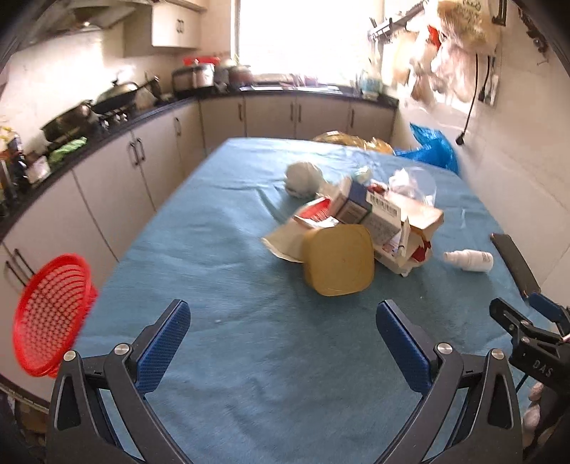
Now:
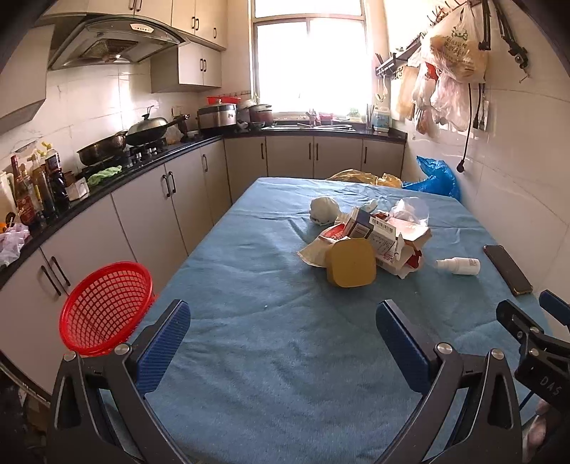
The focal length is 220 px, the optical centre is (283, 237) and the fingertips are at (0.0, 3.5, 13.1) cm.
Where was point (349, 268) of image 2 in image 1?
[337, 268]
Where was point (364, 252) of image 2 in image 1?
[359, 246]
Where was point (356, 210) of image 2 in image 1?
[347, 182]
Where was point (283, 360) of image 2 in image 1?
[240, 404]
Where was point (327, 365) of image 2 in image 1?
[301, 411]
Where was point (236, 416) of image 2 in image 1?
out of view
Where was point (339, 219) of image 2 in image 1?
[322, 191]
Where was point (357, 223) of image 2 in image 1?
[349, 200]
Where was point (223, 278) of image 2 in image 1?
[166, 277]
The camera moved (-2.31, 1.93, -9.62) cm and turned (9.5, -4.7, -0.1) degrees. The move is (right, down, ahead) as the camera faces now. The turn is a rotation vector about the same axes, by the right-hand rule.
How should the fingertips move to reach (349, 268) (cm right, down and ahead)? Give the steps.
Match in image 1: (337, 268)
Lens distortion: small
With the camera's turn undone = (337, 268) rotated by (-9.5, 4.7, 0.1) degrees = (359, 308)
Disparity in y = 308 - 268 = 40 px
Pixels from centre = 308 - 237 = 71 px
Depth = (focal length × move down - pixels from centre × move ahead) / disparity = (220 × 1.93 - 71 × (-9.62)) / 40 = (424.6 - (-683.02)) / 40 = 1107.62 / 40 = 27.7 cm
Right of the camera ≈ 8.7 cm
Down from the camera ≈ 4.0 cm
Offset = (right, down, depth) - fingertips = (8.7, 4.0, 27.7) - (0.0, 3.5, 13.1) = (8.7, 0.5, 14.6) cm
Would the fingertips close on that exact spot? no
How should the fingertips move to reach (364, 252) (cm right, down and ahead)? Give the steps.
Match in image 1: (359, 246)
Lens distortion: small
With the camera's turn undone = (359, 246) rotated by (-9.5, 4.7, 0.1) degrees = (382, 284)
Disparity in y = 284 - 252 = 32 px
Pixels from centre = 284 - 237 = 47 px
Depth = (focal length × move down - pixels from centre × move ahead) / disparity = (220 × 1.93 - 47 × (-9.62)) / 32 = (424.6 - (-452.14)) / 32 = 876.74 / 32 = 27.4 cm
Right of the camera ≈ 10.6 cm
Down from the camera ≈ 2.0 cm
Offset = (right, down, depth) - fingertips = (10.6, 2.0, 27.4) - (0.0, 3.5, 13.1) = (10.6, -1.5, 14.3) cm
Would the fingertips close on that exact spot? no
